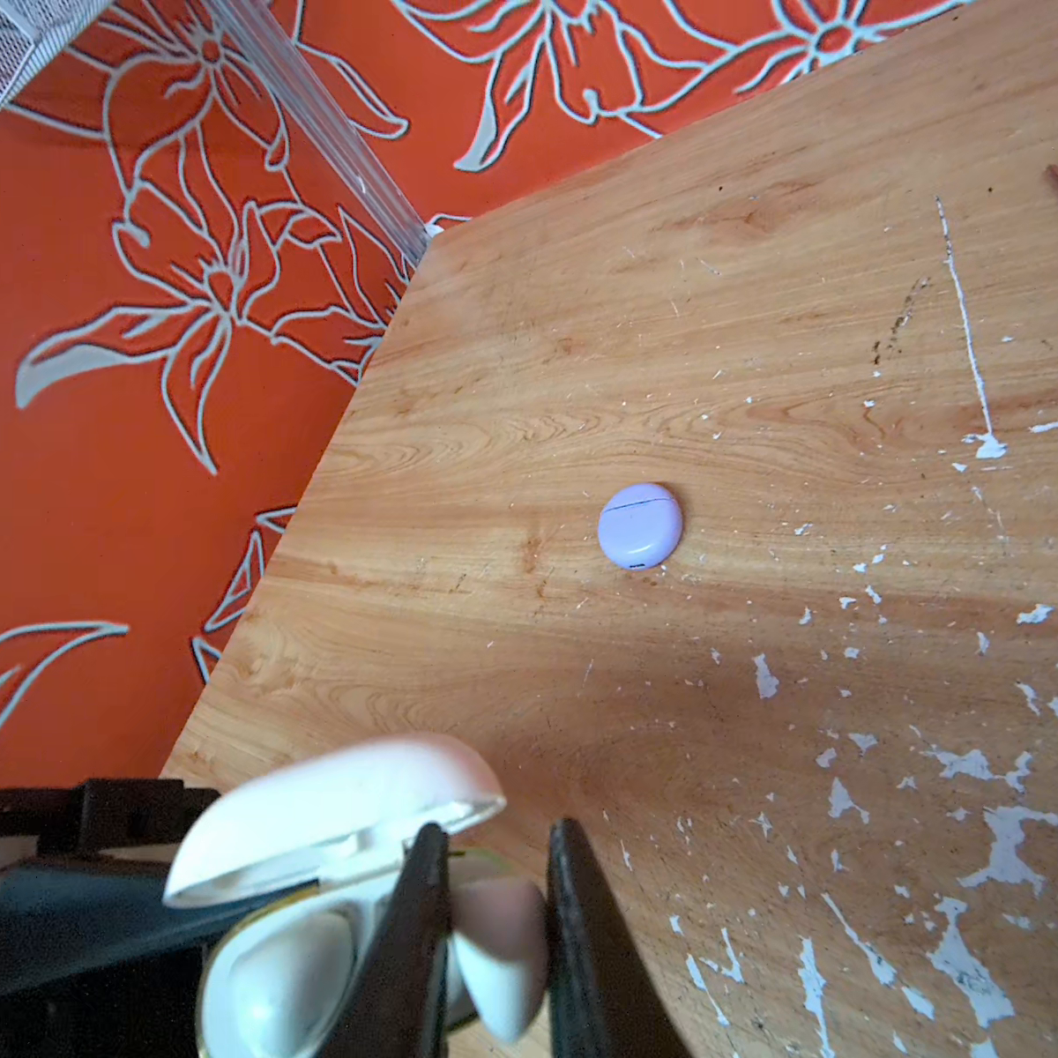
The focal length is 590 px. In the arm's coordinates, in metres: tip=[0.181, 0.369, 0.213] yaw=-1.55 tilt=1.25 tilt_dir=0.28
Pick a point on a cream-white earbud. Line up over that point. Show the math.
Cream-white earbud: at (500, 953)
Where the gripper would land: (504, 853)
Offset right in the image ≈ 0.001 m
Offset up in the image ≈ -0.013 m
Image right, in the arm's axes = (cos(yaw), sin(yaw)) = (cos(-1.55), sin(-1.55)) = (0.021, -1.000)
Image up, in the arm's axes = (-sin(yaw), cos(yaw)) = (1.000, 0.021)
Move = offset right · image right + offset up · image up = 0.001 · (0.021, -1.000) + (-0.013) · (1.000, 0.021) = (-0.013, -0.001) m
New position = tip + move = (0.181, 0.369) + (-0.013, -0.001) = (0.168, 0.368) m
Length of the move = √((-0.013)² + (-0.001)²) = 0.013 m
Lined up before the move (within 0.02 m)? 0.013 < 0.02, so yes
